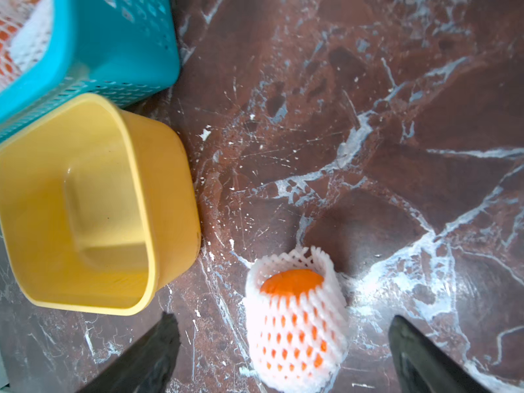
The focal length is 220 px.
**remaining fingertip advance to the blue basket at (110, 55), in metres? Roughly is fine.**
0.10

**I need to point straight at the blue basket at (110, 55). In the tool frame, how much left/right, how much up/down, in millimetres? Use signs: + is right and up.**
[-111, 101]

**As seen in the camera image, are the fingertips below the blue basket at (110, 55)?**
yes

